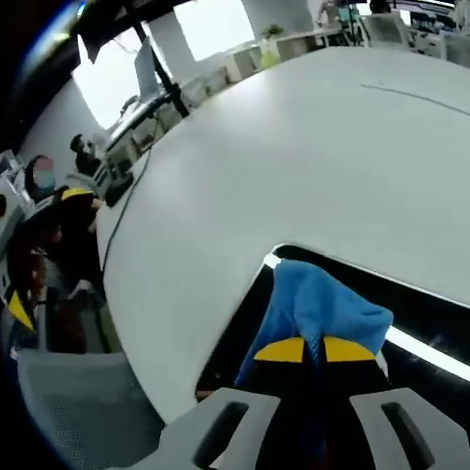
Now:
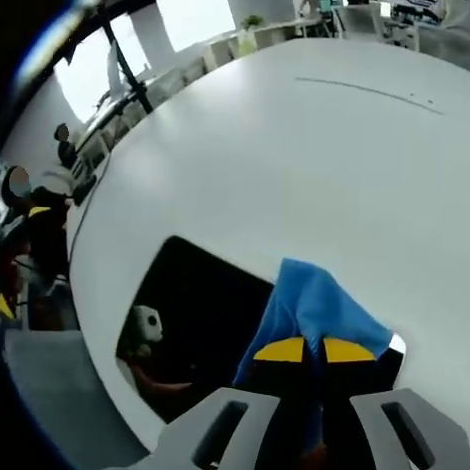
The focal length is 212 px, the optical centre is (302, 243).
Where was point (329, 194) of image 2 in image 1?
[448, 204]
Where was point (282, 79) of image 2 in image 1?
[346, 85]
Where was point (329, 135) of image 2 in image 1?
[425, 146]
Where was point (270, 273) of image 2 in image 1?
[419, 281]
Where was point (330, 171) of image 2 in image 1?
[441, 182]
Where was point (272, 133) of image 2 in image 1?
[368, 138]
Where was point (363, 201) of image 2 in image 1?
out of view
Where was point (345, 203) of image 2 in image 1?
[463, 213]
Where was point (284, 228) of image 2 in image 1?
[421, 236]
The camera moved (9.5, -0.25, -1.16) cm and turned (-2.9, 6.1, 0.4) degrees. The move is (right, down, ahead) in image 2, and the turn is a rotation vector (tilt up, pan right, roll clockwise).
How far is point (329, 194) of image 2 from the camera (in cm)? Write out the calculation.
Match in image 1: (448, 204)
Lens distortion: too large to triangulate
Estimated depth ≈ 18.4 cm
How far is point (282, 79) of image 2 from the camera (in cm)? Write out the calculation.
Match in image 1: (346, 85)
Lens distortion: too large to triangulate
Estimated depth ≈ 34.7 cm
